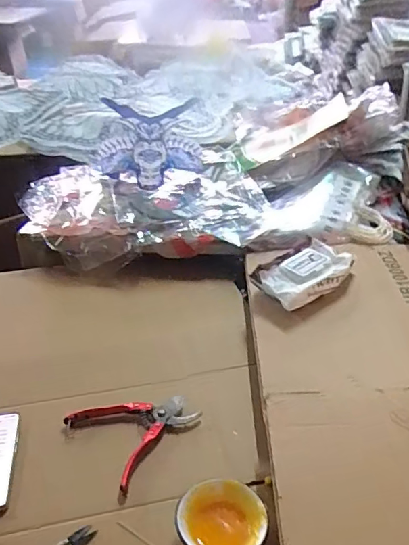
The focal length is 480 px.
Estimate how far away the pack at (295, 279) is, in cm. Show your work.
Opposite edges: (266, 295), (348, 252)
Real size ≈ 17.3 cm
Apparent size = √((348 - 266)² + (295 - 252)²) = 93 px
Depth = focal length · real size / apparent size = 480 · 17.3 / 93 = 89.3 cm
